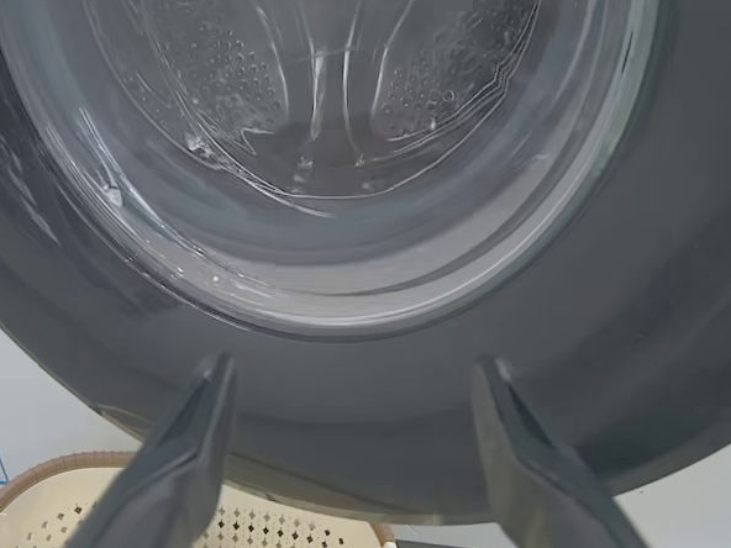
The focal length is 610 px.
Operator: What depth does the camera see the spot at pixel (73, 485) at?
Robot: The depth is 44.6 centimeters.
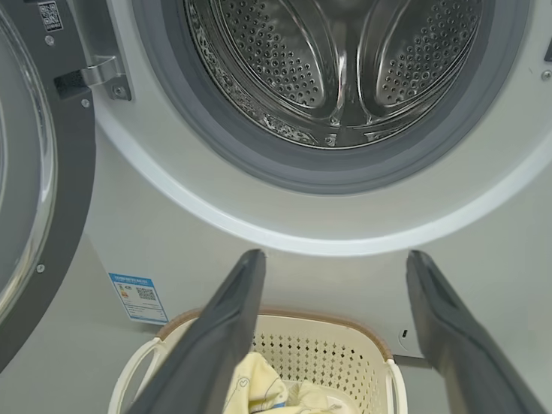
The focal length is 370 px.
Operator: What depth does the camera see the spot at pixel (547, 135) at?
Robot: The depth is 29.4 centimeters.
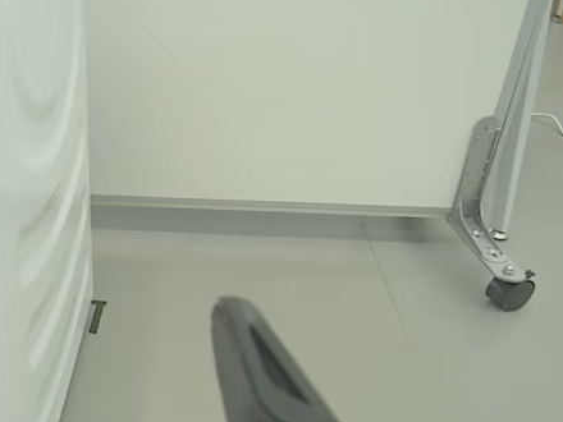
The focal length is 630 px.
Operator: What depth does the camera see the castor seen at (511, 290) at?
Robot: The depth is 103.3 centimeters.
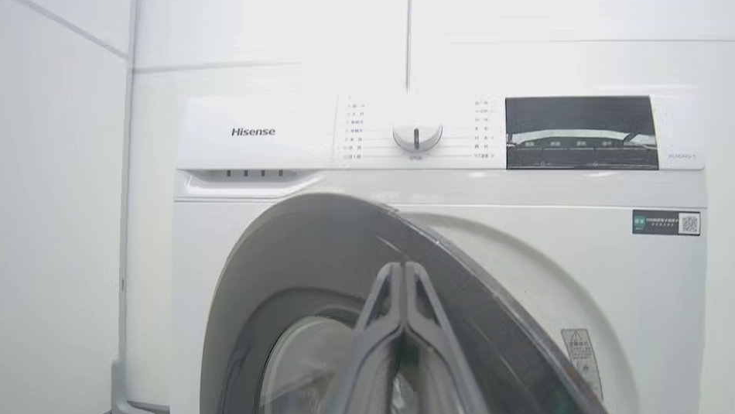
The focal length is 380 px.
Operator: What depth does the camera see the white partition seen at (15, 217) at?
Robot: The depth is 95.3 centimeters.
